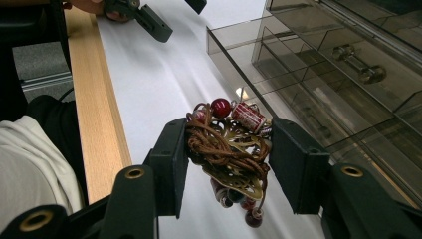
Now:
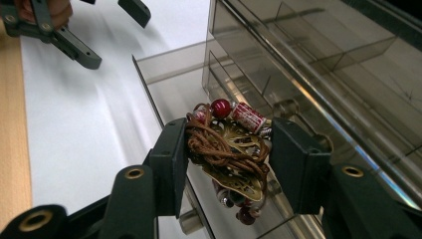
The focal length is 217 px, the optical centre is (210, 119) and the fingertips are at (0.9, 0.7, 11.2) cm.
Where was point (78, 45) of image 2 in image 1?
[156, 18]
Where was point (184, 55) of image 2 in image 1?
[244, 29]
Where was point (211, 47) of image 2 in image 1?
[267, 23]
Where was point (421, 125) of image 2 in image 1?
out of view
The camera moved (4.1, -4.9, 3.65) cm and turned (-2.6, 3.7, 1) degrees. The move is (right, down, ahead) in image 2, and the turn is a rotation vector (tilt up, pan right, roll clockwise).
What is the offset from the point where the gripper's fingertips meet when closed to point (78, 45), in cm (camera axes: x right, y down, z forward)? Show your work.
Match in image 1: (156, 18)
Lens distortion: small
Without the rotation = (156, 18) rotated by (2.6, -3.7, -1) degrees = (137, 5)
Disparity in x = 137 - 78 = 59 px
Pixels from centre = 137 - 210 = -73 px
Depth = (focal length * move right - pixels from centre * move ahead) / disparity = (217 * 4.1 - (-73) * 3.65) / 59 = (889.7 - (-266.45)) / 59 = 1156.15 / 59 = 19.6 cm
Right of the camera = (x - centre x) * depth / focal length = (78 - 210) * 19.6 / 217 = -11.9 cm
Down from the camera = (y - centre y) * depth / focal length = (45 - 119) * 19.6 / 217 = -6.7 cm
Offset = (right, down, depth) - fingertips = (-11.9, -6.7, 19.6) - (0.9, 0.7, 11.2) = (-12.8, -7.4, 8.4) cm
Between the fingers? no
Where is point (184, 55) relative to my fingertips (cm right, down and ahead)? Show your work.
Match in image 1: (244, 29)
Lens distortion: small
Without the rotation = (244, 29) rotated by (2.6, -3.7, -1) degrees = (229, 18)
Disparity in x = 229 - 184 = 45 px
Pixels from centre = 229 - 210 = 19 px
Depth = (focal length * move right - pixels from centre * move ahead) / disparity = (217 * 4.1 - 19 * 3.65) / 45 = (889.7 - 69.35) / 45 = 820.35 / 45 = 18.2 cm
Right of the camera = (x - centre x) * depth / focal length = (184 - 210) * 18.2 / 217 = -2.2 cm
Down from the camera = (y - centre y) * depth / focal length = (55 - 119) * 18.2 / 217 = -5.4 cm
Offset = (right, down, depth) - fingertips = (-2.2, -5.4, 18.2) - (0.9, 0.7, 11.2) = (-3.1, -6.1, 7.0) cm
Between the fingers? no
